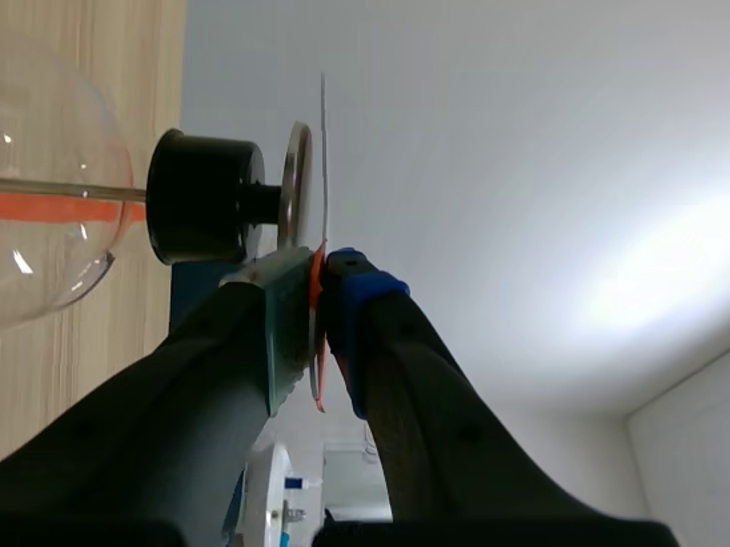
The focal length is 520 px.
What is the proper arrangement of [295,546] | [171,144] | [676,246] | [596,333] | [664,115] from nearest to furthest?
[171,144] < [664,115] < [676,246] < [596,333] < [295,546]

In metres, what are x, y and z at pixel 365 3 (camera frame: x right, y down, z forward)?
(0.001, -0.514, 0.967)

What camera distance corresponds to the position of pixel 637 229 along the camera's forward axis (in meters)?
1.482

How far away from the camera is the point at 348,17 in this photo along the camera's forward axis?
99.1 centimetres

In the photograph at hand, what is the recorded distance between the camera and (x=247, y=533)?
207.9cm

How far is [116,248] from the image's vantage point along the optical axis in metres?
0.388

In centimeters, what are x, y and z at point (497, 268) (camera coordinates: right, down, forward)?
(42.0, -1.8, 165.0)

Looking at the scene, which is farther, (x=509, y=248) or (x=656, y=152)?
(x=509, y=248)

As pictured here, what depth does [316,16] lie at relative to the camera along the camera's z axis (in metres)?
0.992

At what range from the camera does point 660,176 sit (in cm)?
130.8

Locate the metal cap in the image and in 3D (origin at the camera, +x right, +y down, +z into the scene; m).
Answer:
[297,193], at (-0.018, -0.021, 0.139)

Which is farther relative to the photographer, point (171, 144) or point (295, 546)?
point (295, 546)

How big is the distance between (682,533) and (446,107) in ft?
7.222

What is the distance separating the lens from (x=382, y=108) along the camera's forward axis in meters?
1.162

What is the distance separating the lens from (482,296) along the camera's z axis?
5.864ft

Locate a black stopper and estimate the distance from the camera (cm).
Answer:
(196, 196), 13.8 cm

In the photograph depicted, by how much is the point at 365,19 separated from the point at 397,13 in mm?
63

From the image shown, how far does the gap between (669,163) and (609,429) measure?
1.838m

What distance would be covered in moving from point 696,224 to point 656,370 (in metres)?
1.014
